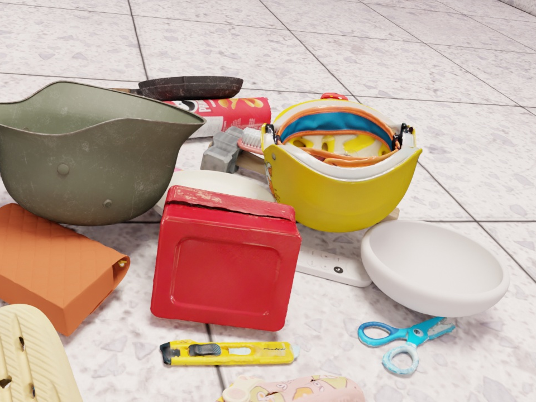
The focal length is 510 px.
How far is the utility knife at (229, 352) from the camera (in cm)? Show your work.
Opposite edges: (161, 352), (299, 352)
Actual size across the line of sight ≈ 14.8 cm
Size in pixels = 299 − 161 = 138 px
Depth = focal length × actual size ÷ size in pixels = 510 × 14.8 ÷ 138 = 54.7 cm
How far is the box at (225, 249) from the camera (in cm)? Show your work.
Opposite edges: (157, 249), (294, 272)
Actual size across the line of sight ≈ 15.9 cm
Size in pixels = √((294 − 157)² + (272 − 249)²) = 139 px
Depth = focal length × actual size ÷ size in pixels = 510 × 15.9 ÷ 139 = 58.3 cm
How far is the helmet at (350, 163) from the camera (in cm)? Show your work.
Opposite edges: (261, 149), (422, 150)
Actual size across the line of sight ≈ 23.0 cm
Size in pixels = √((422 − 261)² + (150 − 149)²) = 161 px
Depth = focal length × actual size ÷ size in pixels = 510 × 23.0 ÷ 161 = 72.9 cm
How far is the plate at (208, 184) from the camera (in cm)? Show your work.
Opposite edges: (153, 206), (271, 192)
Actual size across the line of sight ≈ 16.8 cm
Size in pixels = √((271 − 153)² + (206 − 192)²) = 119 px
Depth = focal length × actual size ÷ size in pixels = 510 × 16.8 ÷ 119 = 72.0 cm
